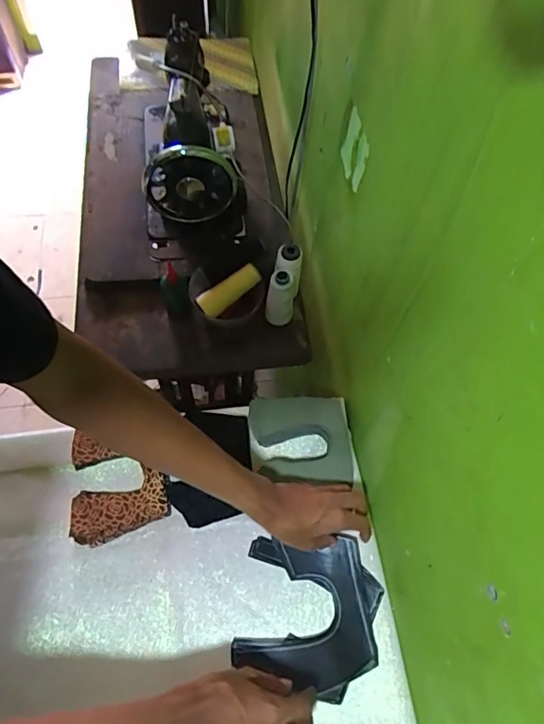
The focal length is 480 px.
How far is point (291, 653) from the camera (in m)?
0.601
